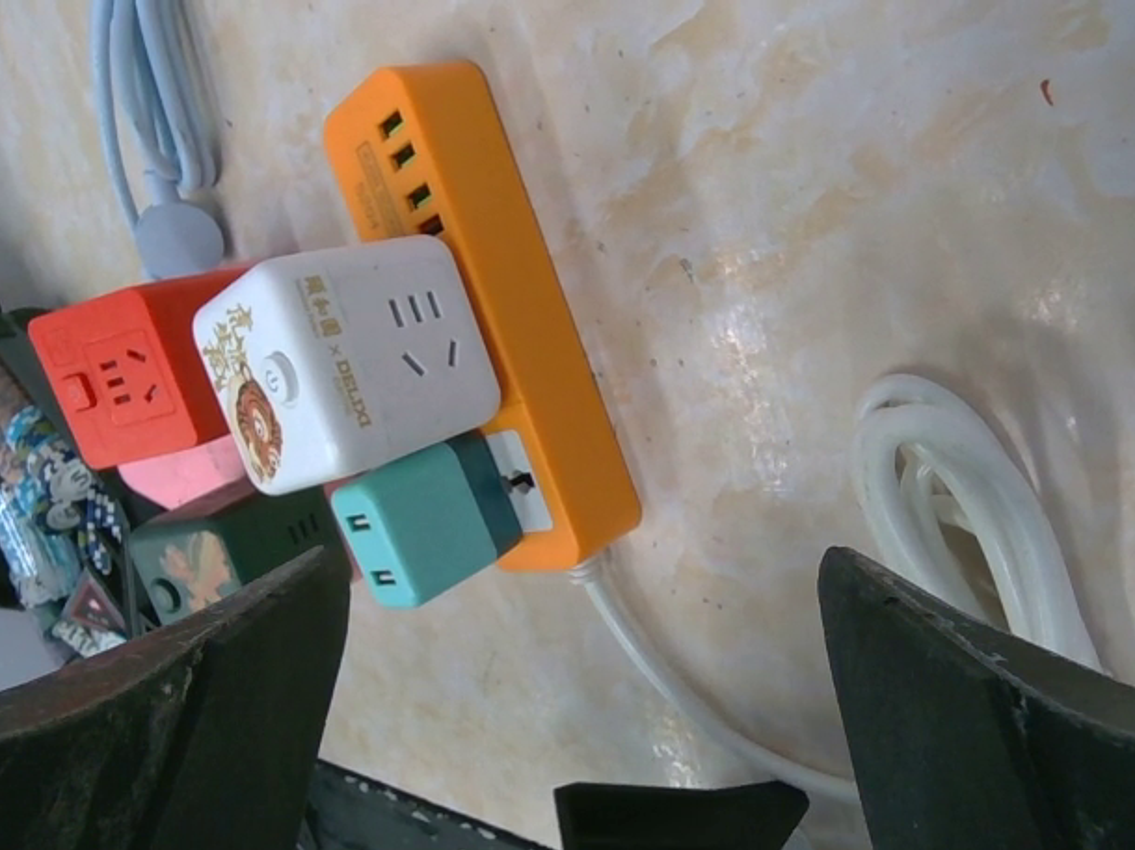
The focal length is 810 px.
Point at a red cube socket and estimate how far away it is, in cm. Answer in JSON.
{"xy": [116, 343], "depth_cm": 28.0}
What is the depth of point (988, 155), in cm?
16.8
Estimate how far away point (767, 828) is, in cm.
24.4
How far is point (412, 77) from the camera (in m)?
0.227
